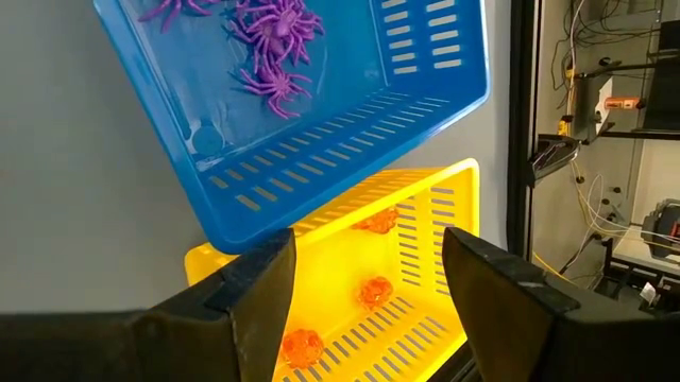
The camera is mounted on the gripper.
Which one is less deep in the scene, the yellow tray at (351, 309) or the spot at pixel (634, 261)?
The yellow tray at (351, 309)
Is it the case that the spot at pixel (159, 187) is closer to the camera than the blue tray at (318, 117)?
Yes
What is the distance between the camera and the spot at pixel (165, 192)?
Approximately 13.8 cm
